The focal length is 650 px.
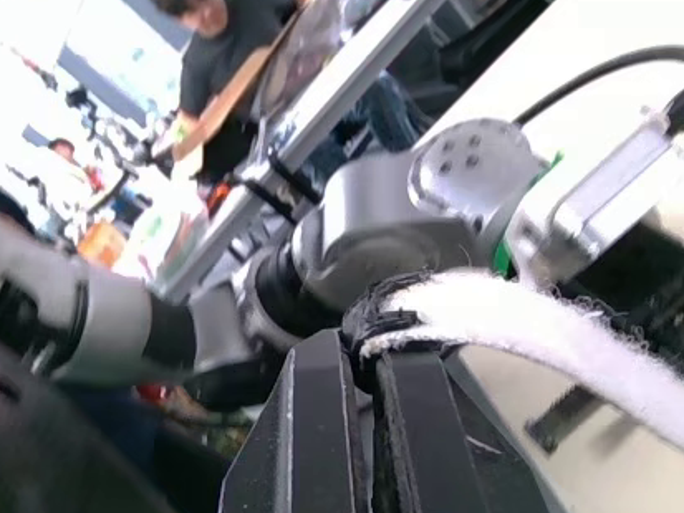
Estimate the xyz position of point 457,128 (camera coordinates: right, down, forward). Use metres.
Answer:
(0.050, -0.056, 0.291)

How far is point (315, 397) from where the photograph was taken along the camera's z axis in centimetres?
7.3

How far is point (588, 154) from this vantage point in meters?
0.193

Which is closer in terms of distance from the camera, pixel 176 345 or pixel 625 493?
pixel 625 493

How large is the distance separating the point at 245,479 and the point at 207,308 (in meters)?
0.327

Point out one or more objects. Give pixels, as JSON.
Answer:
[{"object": "white strap", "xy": [580, 368]}]

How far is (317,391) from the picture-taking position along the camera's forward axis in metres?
0.074

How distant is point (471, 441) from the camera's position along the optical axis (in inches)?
2.73

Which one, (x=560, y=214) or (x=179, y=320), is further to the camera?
(x=179, y=320)

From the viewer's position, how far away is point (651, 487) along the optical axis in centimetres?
23.8

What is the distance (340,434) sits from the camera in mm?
68

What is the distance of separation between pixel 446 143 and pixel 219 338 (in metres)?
0.173

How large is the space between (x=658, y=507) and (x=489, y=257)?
0.366 ft

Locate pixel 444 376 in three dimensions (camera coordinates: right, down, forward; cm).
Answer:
(1.2, 1.4, 7.7)

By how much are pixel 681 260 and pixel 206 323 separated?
25.3 cm

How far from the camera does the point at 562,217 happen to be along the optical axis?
7.35 inches

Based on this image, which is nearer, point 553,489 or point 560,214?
point 560,214

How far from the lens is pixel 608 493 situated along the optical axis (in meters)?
0.248
